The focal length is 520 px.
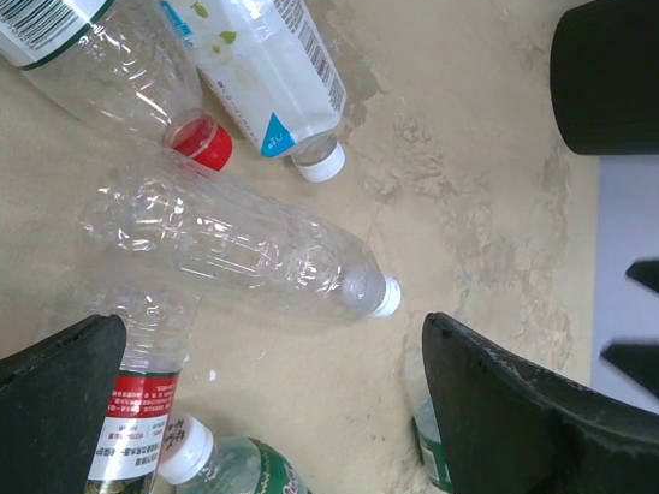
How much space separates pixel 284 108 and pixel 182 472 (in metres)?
0.185

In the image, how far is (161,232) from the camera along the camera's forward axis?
0.693 feet

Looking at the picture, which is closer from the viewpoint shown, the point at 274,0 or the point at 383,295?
the point at 274,0

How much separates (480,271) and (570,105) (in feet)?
0.818

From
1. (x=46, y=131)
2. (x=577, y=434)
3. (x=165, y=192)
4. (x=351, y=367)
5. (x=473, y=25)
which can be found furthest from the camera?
(x=473, y=25)

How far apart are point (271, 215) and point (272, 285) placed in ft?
0.115

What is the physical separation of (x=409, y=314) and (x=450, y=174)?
13.4cm

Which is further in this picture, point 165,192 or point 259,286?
point 259,286

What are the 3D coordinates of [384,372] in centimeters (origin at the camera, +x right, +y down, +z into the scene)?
(4.3, 10.0, 42.0)

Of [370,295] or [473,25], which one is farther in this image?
[473,25]

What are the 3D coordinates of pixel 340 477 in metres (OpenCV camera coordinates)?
(0.008, 0.172, 0.389)

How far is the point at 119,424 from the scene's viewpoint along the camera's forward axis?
20.0 cm

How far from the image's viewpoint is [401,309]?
43.3 cm

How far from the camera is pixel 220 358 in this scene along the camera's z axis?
1.012 feet

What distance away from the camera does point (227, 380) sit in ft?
1.026

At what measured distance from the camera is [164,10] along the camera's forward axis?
0.719 feet

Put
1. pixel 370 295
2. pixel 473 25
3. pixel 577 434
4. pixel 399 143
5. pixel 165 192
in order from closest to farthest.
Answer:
1. pixel 577 434
2. pixel 165 192
3. pixel 370 295
4. pixel 399 143
5. pixel 473 25

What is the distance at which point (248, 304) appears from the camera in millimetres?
322

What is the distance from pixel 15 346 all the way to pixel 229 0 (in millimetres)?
183

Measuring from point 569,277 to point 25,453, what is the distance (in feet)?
2.261

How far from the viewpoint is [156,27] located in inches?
8.22

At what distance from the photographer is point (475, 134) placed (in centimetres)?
50.4

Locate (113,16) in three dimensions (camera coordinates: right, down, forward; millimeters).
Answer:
(-82, -88, 190)
